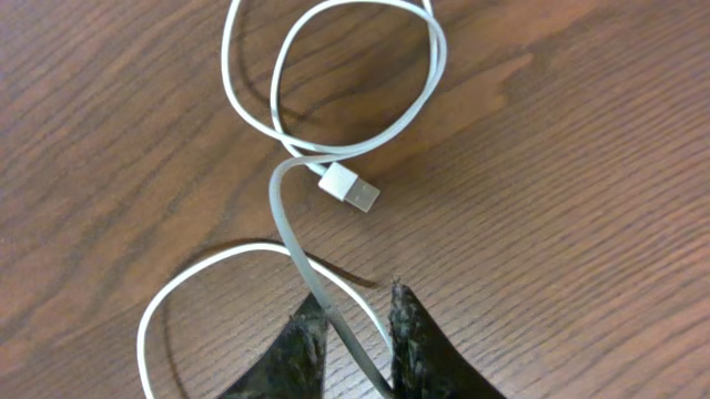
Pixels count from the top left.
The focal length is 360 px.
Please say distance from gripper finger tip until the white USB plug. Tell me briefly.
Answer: Close to 84 millimeters.
